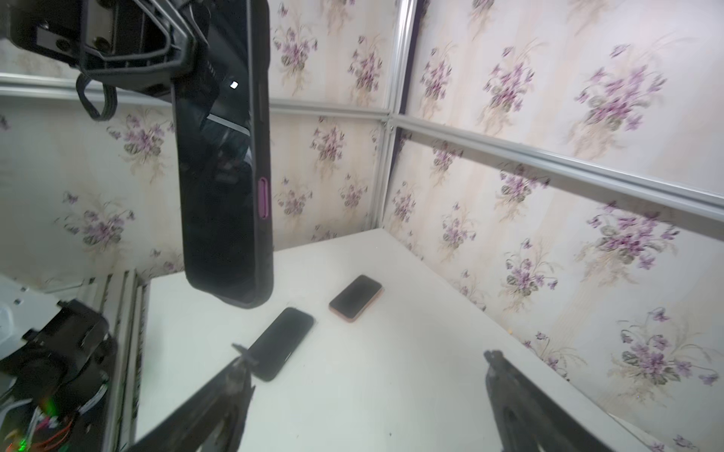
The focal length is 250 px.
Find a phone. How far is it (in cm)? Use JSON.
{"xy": [358, 295], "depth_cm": 64.0}
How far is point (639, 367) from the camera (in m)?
0.476
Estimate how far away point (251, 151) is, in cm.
12.8
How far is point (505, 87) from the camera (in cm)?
61.4
